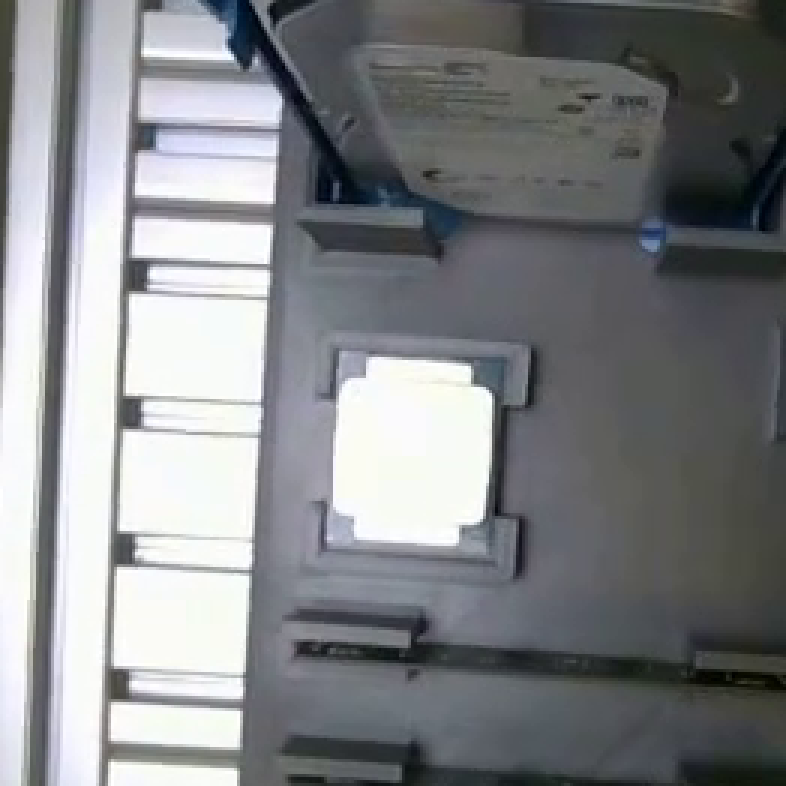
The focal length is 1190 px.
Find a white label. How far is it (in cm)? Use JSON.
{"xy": [508, 100], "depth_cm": 22.9}
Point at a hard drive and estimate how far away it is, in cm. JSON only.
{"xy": [748, 43], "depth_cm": 19.5}
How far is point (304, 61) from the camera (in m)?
0.218
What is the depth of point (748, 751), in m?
0.329
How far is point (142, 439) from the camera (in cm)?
34.4
